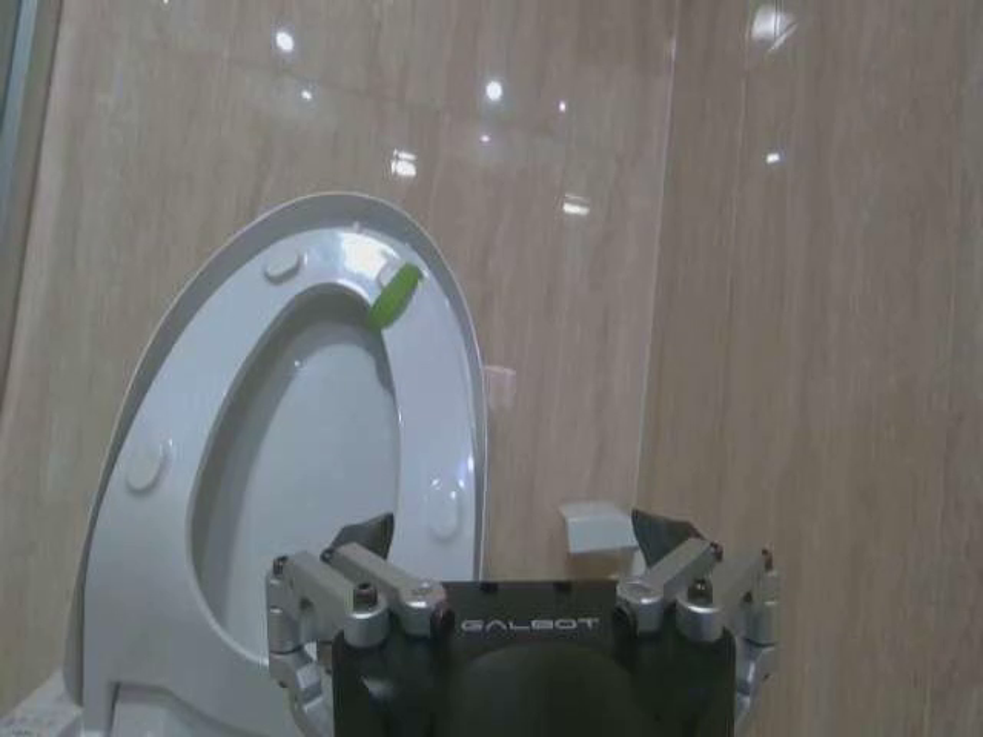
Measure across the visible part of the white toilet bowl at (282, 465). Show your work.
True size: about 37.6 cm
Edge pixels: (106, 465), (484, 465)
Apparent size = 484 - 106 = 378 px
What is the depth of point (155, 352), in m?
0.540
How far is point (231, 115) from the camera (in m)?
0.849
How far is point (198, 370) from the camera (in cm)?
52.5
